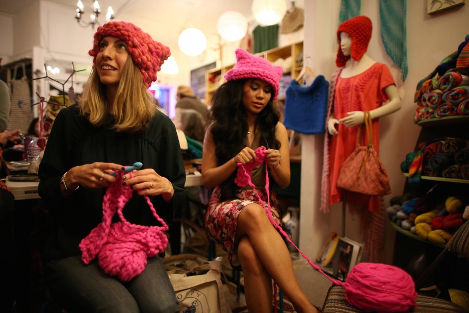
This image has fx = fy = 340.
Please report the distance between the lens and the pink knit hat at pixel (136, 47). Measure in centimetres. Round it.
125 centimetres
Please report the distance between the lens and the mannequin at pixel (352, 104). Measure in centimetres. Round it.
197 centimetres
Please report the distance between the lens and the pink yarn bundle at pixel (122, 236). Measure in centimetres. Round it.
114 centimetres
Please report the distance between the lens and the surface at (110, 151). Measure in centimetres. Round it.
124 centimetres
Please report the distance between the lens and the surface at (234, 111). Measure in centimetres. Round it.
172 centimetres
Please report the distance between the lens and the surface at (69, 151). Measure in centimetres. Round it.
123 centimetres
